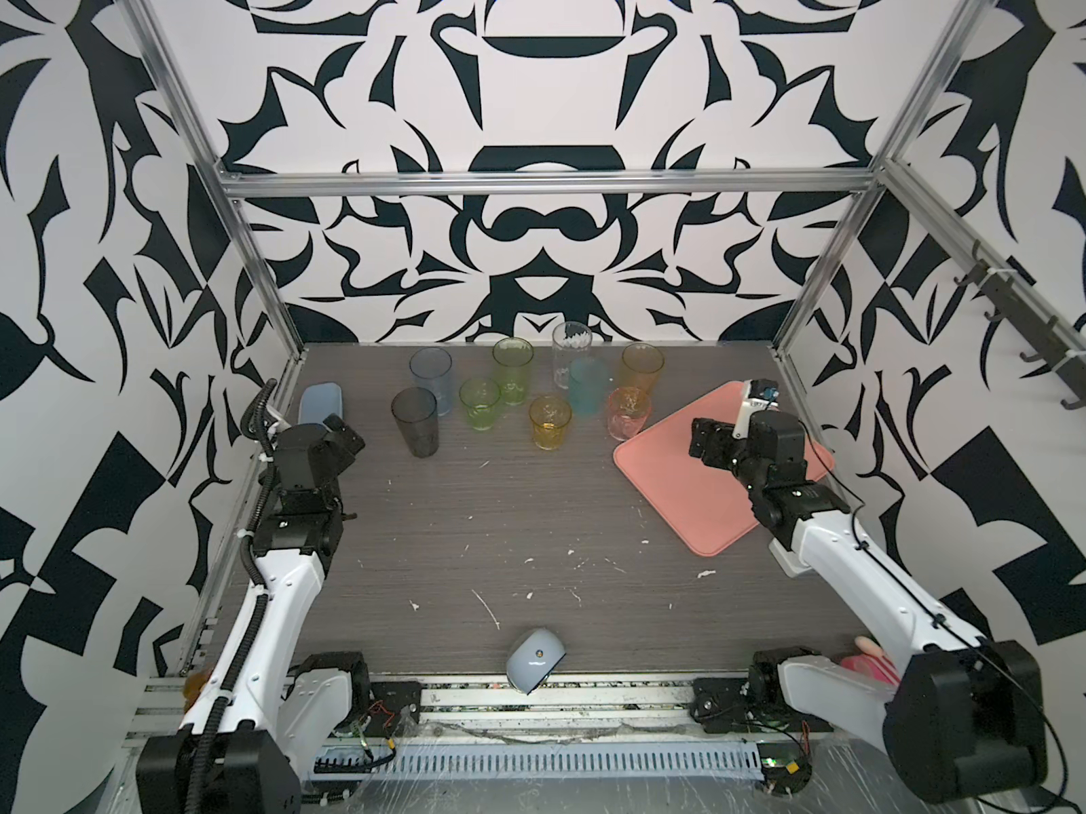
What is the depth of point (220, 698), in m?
0.42
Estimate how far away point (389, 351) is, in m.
1.26
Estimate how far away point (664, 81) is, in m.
0.84
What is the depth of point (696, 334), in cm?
128.2
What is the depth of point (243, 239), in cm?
102.7
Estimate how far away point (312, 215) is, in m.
1.02
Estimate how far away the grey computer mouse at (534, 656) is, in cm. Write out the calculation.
Real size ≈ 9.5 cm
Edge pixels: (510, 680), (559, 631)
Size in pixels = √((559 − 510)² + (680 − 631)²) = 69 px
Focal length ≈ 510 px
Depth = focal length × real size ÷ size in pixels = 510 × 9.5 ÷ 69 = 70.2 cm
